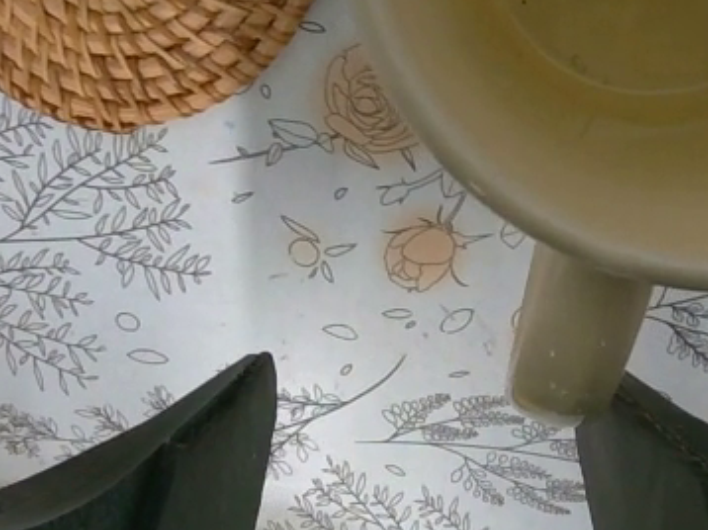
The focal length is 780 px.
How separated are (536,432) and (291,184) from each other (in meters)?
0.092

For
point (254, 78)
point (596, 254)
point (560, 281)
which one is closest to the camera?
point (596, 254)

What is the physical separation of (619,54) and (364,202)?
0.226 feet

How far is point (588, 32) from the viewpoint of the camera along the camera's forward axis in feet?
0.508

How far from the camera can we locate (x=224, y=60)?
0.587ft

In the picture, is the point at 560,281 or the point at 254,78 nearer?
the point at 560,281

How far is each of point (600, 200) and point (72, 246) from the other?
0.163 meters

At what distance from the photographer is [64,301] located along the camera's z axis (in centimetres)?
21.8

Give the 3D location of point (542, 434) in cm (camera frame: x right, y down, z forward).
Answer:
(5.1, 4.6, 20.4)

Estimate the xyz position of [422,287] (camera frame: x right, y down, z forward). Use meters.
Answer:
(0.018, 0.006, 0.196)

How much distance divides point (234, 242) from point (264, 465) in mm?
76

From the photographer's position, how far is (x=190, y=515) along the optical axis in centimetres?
10.0

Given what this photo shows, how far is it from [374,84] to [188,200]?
0.056 meters

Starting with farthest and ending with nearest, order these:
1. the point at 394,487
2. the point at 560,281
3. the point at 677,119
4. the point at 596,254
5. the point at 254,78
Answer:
the point at 394,487, the point at 254,78, the point at 677,119, the point at 560,281, the point at 596,254

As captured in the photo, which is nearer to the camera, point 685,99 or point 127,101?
point 685,99

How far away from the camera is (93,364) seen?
0.224 m

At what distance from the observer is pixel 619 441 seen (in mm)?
112

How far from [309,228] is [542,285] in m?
0.103

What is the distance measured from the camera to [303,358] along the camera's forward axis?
0.210 meters

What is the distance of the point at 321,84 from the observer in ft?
0.598

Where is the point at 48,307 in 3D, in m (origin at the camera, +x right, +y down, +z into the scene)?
(-0.083, 0.012, 0.220)

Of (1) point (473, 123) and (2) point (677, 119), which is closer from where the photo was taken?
(1) point (473, 123)

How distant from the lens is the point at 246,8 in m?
0.175
